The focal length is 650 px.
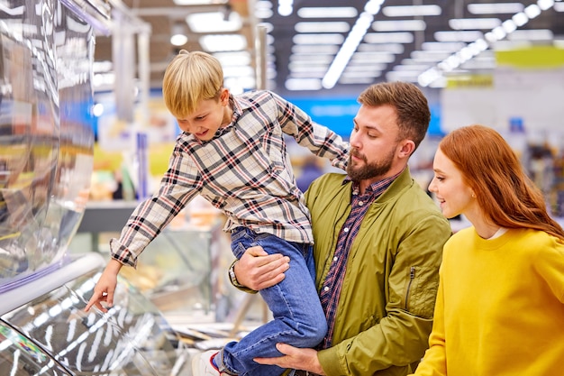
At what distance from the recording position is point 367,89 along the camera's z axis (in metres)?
1.90

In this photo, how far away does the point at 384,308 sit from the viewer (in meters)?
1.85

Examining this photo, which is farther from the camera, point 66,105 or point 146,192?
point 146,192

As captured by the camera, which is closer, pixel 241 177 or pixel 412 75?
pixel 241 177

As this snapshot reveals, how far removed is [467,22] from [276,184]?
472 inches

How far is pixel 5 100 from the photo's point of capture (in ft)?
4.47

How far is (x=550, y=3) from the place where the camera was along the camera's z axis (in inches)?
458

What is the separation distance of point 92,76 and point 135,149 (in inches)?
118

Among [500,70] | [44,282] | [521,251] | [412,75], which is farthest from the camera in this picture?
[412,75]

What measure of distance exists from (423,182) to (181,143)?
25.5 ft

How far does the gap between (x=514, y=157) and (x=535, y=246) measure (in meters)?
0.23

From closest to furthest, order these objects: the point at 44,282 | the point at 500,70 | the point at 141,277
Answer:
the point at 44,282
the point at 141,277
the point at 500,70

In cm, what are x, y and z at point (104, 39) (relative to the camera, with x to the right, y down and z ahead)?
(-348, -291, 1270)

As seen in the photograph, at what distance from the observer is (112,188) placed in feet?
25.5

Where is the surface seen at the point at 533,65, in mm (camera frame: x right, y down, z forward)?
(3598, -1751, 9273)

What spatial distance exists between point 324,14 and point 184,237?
27.7 ft

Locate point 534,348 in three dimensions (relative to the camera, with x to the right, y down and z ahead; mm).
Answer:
(582, 369, 1494)

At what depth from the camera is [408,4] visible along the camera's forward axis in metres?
11.8

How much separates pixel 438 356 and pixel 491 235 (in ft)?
1.13

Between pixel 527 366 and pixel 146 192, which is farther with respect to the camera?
pixel 146 192

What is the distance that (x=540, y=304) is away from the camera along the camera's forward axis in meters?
1.47

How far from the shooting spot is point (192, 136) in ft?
6.31

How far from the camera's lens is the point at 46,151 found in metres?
1.66
